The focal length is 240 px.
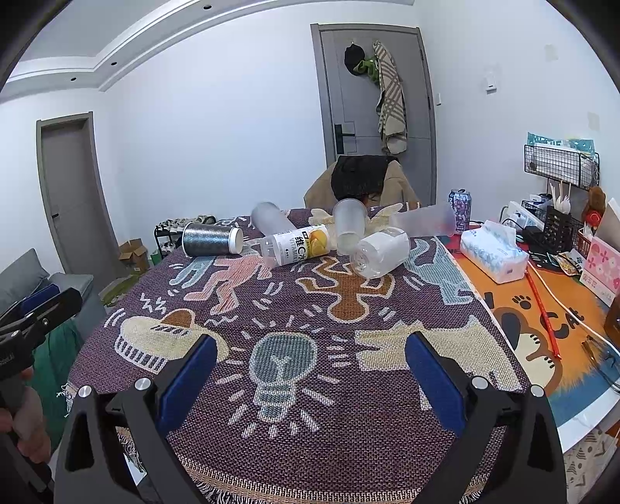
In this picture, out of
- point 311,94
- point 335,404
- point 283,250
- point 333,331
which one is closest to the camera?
point 335,404

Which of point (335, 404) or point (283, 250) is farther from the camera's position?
point (283, 250)

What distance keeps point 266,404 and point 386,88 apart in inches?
73.00

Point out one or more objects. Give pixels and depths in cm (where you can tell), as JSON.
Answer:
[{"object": "drink can", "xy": [459, 209], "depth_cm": 49.9}, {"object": "dark glittery cup", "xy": [212, 239], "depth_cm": 51.2}, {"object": "yellow fruit label", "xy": [297, 244], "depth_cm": 44.2}, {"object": "frosted cup", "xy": [271, 223], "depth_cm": 56.5}, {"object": "orange mat", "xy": [543, 333]}, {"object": "white label", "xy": [381, 251], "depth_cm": 36.2}]

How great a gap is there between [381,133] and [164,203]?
6.791 ft

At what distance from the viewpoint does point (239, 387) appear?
0.746 feet

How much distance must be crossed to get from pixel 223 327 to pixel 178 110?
7.242 ft

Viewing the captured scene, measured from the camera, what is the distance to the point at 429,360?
8.5 centimetres

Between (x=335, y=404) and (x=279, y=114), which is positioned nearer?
(x=335, y=404)

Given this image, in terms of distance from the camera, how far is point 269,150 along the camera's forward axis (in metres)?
1.724

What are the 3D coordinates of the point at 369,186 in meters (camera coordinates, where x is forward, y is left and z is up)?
(1.030, -0.274, 0.364)

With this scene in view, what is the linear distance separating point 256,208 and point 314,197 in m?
0.641

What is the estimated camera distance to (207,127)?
1.648 metres

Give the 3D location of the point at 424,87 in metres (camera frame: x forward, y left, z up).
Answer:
(1.311, -0.893, 1.391)

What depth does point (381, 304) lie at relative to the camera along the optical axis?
33.1 centimetres

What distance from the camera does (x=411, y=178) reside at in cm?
170.5

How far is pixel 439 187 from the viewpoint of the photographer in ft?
5.389

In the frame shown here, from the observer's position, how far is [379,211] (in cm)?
61.8
